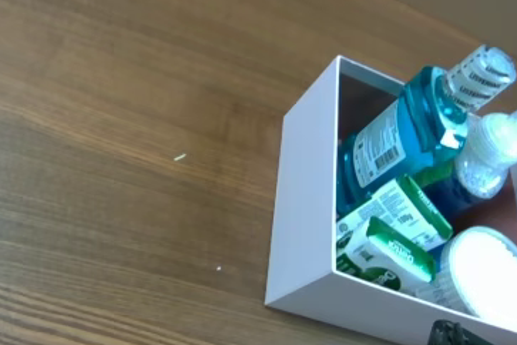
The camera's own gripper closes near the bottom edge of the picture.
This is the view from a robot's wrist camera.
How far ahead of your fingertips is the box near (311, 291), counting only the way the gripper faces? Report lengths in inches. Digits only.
6.9
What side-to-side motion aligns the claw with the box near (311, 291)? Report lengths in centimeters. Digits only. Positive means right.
+7.2
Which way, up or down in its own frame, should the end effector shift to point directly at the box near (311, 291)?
down
